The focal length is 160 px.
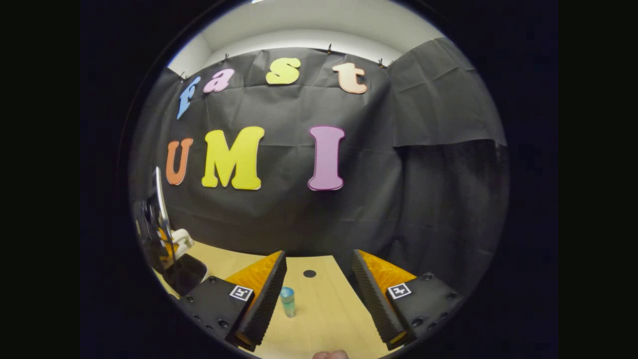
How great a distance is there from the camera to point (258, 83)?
608 mm

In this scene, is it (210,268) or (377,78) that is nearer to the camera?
(210,268)

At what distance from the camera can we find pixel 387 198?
806 mm

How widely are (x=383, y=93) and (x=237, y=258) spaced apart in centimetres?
129.2

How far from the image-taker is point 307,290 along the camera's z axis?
0.514 meters

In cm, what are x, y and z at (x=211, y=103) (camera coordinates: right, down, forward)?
(-56.8, -54.0, 59.0)

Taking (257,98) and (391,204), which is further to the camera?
(391,204)

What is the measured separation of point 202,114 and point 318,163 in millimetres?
707

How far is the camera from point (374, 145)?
76.6 cm

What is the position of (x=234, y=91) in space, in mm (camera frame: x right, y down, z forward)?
(-437, -604, 600)

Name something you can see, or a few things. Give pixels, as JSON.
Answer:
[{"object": "blue-green bottle", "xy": [287, 300]}]

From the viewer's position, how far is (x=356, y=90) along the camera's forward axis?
27.67 inches

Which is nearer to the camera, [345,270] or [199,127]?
[199,127]

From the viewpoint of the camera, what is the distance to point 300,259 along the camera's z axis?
0.753 metres

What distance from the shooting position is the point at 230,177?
2.247ft

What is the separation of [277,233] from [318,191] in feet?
1.003

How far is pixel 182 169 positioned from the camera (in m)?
0.634

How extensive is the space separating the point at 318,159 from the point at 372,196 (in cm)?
34.3
